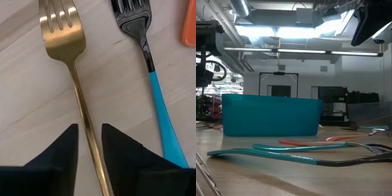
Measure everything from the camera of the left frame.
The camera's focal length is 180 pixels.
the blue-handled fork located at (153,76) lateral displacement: right: 4 cm
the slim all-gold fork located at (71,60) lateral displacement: left: 1 cm
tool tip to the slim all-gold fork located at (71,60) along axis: 2 cm
